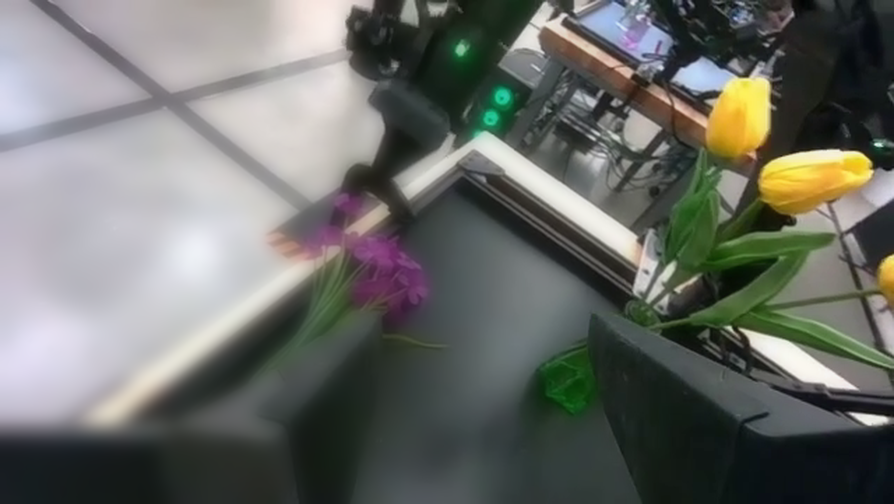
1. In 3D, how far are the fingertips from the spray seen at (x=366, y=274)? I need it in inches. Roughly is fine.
~13 inches
